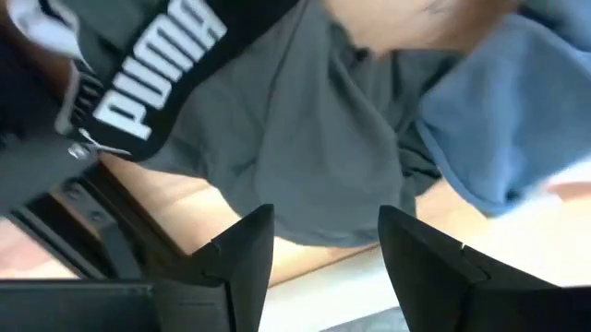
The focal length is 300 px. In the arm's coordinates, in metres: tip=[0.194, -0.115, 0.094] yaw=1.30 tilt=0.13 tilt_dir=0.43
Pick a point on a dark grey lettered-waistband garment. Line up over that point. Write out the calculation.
Dark grey lettered-waistband garment: pixel (305, 138)
Where the gripper would land: (309, 162)
Offset right in the image ≈ -0.002 m
Offset up in the image ≈ 0.013 m
Image right, in the arm's axes = (cos(yaw), sin(yaw)) = (cos(1.30), sin(1.30)) = (0.267, 0.964)
Image up, in the arm's axes = (-sin(yaw), cos(yaw)) = (-0.964, 0.267)
Move = offset right * image right + offset up * image up = -0.002 * (0.267, 0.964) + 0.013 * (-0.964, 0.267) = (-0.013, 0.002) m
Goal = tip + move = (0.194, -0.115) + (-0.013, 0.002) = (0.181, -0.113) m
Distance to move = sqrt((-0.013)^2 + 0.002^2) = 0.013 m
Lined up already (within 0.02 m)? 0.013 < 0.02, so yes
